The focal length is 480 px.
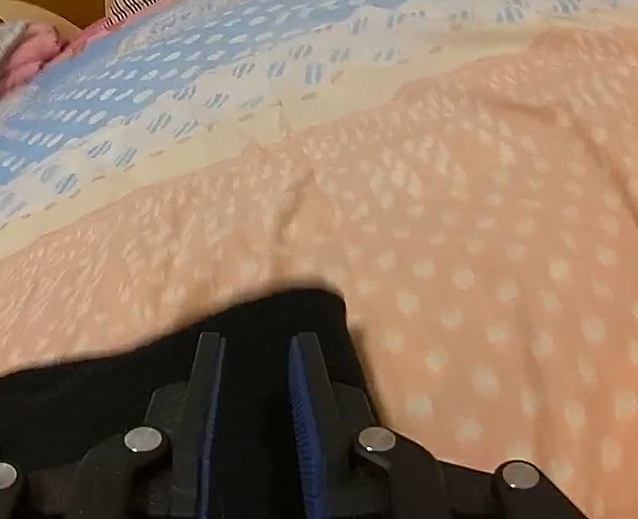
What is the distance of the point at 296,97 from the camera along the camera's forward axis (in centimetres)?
39.5

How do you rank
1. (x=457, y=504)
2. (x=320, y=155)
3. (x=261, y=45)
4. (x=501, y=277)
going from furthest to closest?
(x=261, y=45), (x=320, y=155), (x=501, y=277), (x=457, y=504)

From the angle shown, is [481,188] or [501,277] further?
[481,188]

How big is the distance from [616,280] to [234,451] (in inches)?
6.18

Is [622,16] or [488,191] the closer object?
[488,191]

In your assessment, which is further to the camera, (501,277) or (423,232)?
(423,232)

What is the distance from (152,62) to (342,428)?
0.722m

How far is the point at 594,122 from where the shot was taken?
9.10 inches

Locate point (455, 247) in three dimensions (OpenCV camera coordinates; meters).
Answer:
(0.062, -0.005, 0.208)

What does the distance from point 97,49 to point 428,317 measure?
1.135 meters

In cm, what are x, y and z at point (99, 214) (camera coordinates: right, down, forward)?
(-17.8, -3.5, 35.8)

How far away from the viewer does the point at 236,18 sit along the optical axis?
0.689 m

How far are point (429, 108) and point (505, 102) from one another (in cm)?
5.4

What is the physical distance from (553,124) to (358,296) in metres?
0.156

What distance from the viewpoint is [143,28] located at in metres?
0.960

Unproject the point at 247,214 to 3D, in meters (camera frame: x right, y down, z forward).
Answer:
(-0.043, -0.027, 0.281)

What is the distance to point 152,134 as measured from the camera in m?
0.444

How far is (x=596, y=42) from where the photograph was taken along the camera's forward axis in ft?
0.965

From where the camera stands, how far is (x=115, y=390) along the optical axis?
0.178m

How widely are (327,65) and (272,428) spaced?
1.196ft

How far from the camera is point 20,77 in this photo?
3.662 feet

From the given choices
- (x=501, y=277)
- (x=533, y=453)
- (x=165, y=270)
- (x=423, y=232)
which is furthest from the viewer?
(x=165, y=270)

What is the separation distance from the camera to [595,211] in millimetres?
191
